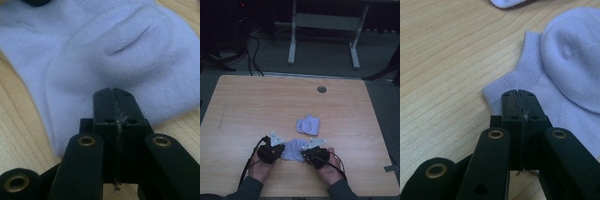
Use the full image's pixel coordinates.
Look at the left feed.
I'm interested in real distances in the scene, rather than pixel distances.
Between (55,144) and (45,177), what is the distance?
34 mm

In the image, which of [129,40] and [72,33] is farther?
[72,33]

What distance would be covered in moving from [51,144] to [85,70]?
3.9cm

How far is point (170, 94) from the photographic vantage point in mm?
92

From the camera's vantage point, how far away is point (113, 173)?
0.08 metres

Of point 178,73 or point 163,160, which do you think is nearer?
point 163,160

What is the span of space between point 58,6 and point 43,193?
0.11 metres

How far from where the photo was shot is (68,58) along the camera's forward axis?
95 millimetres

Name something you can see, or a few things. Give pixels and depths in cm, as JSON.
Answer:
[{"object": "sock", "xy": [118, 58], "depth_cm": 8.9}]

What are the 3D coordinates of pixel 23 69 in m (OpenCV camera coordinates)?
(-0.040, -0.016, 0.110)

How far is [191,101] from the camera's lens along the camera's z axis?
0.303ft

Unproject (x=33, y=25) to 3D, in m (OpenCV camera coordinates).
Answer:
(-0.036, -0.041, 0.115)

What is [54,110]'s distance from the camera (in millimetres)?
96

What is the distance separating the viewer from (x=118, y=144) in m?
0.08

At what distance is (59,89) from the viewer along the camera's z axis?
96mm

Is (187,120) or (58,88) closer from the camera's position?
(58,88)

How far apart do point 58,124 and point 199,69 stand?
0.07m

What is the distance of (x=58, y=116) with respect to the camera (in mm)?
95
